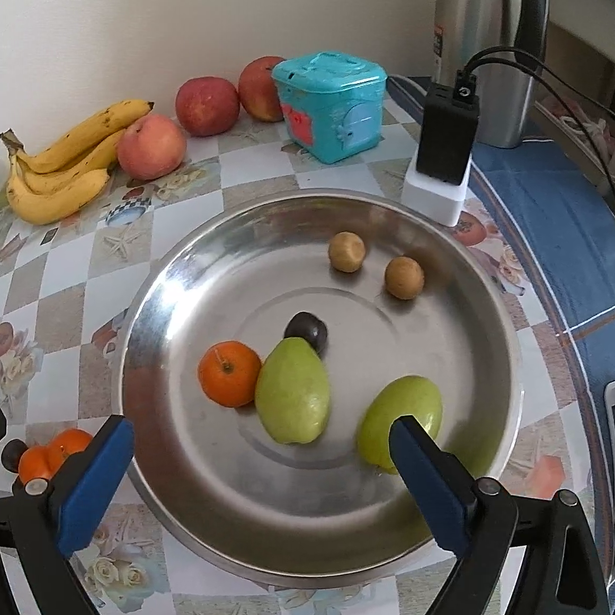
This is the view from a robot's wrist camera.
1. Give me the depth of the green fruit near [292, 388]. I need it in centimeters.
15.3
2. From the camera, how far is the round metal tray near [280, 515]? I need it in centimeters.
15.8
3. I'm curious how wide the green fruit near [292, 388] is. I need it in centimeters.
3.7
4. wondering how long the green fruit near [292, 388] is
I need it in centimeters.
5.3
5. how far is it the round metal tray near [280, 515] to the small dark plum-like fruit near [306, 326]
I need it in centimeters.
10.7
